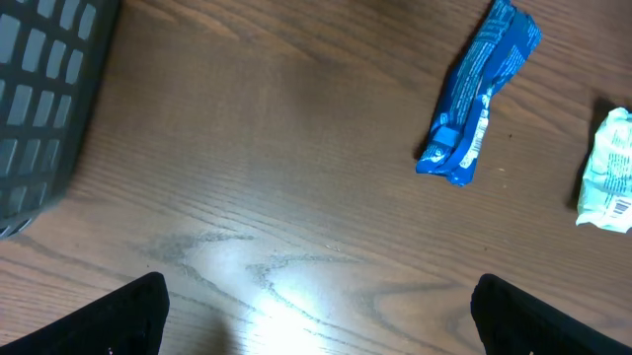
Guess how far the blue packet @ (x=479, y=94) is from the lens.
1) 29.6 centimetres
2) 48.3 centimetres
1
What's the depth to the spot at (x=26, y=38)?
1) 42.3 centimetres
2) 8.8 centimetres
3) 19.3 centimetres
3
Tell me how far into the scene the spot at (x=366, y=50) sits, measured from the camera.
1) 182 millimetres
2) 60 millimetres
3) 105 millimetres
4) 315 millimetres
4
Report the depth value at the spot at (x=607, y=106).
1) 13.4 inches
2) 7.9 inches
1
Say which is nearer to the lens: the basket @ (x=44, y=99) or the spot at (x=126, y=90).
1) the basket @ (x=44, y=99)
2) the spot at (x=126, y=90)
1
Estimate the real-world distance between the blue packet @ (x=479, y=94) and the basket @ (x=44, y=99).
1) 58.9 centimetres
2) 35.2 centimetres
2
